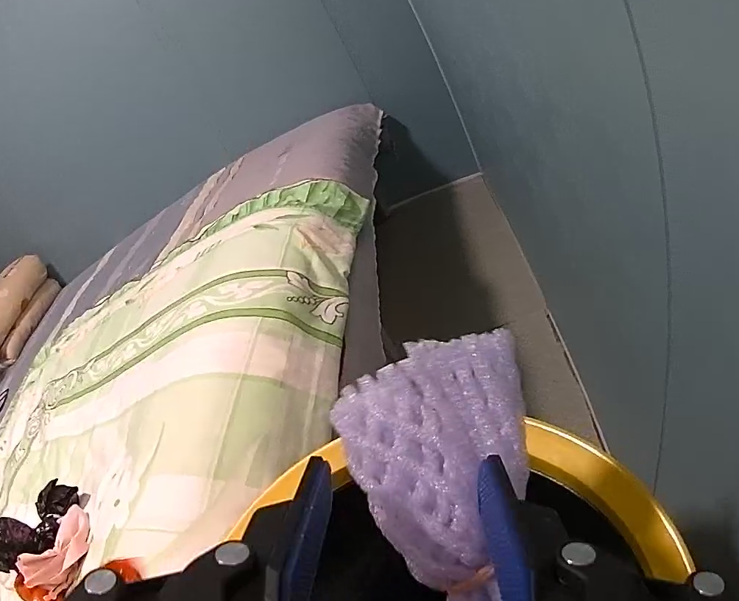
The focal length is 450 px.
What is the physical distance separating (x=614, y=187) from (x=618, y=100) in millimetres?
85

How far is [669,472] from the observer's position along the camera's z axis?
329mm

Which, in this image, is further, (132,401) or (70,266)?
(70,266)

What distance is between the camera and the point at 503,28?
401 mm

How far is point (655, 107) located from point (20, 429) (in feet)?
3.71

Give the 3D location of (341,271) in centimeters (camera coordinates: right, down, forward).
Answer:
(-4.0, -4.2, 65.0)

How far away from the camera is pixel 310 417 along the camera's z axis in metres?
0.43

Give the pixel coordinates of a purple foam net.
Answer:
(442,433)

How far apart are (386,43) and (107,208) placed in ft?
4.56

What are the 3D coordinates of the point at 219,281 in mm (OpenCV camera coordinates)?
(-209, -29, 610)

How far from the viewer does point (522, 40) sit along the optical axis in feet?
1.17

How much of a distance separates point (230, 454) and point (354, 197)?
2.117ft

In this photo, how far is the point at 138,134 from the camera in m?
1.62

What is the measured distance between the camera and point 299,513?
0.09 m

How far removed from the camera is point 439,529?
0.11 meters

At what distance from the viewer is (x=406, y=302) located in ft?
4.25

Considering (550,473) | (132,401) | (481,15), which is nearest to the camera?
(550,473)

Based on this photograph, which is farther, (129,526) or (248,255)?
(248,255)
